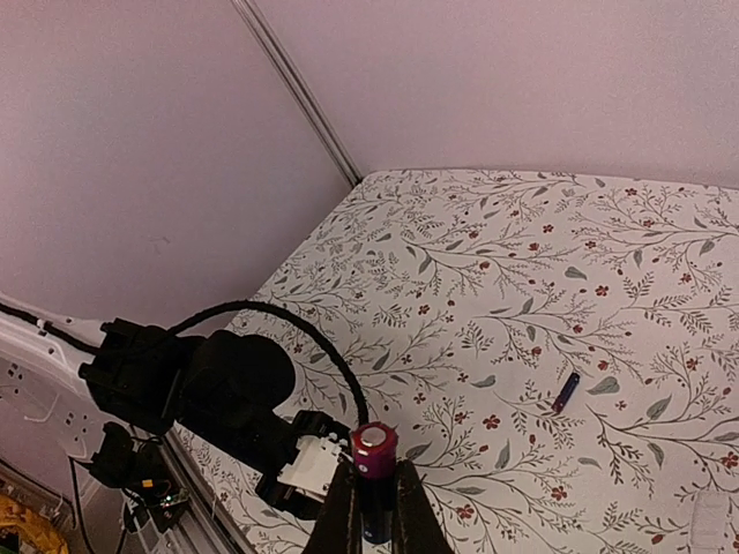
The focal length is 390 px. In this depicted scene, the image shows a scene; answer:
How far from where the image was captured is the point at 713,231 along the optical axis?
36.5 cm

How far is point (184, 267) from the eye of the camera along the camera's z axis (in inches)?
28.70

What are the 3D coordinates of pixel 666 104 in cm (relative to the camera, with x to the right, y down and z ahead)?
(40.2, -23.1, 39.6)

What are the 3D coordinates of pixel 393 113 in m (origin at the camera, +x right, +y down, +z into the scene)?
(0.044, -0.324, 0.750)

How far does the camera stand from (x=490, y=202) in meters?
0.627

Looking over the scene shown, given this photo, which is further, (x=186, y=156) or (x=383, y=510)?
(x=186, y=156)

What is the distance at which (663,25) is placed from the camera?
1.065ft

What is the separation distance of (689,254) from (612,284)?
113mm

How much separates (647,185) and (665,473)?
1.350 feet

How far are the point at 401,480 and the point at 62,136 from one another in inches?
29.95

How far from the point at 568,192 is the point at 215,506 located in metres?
0.688

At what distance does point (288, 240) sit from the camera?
0.892m

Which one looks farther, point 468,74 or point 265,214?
point 265,214

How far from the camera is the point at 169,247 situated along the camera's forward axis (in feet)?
2.300

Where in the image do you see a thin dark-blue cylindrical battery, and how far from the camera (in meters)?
(373, 457), 0.081 meters

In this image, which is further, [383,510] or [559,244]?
[559,244]

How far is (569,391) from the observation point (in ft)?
1.123

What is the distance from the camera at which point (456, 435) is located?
14.91 inches
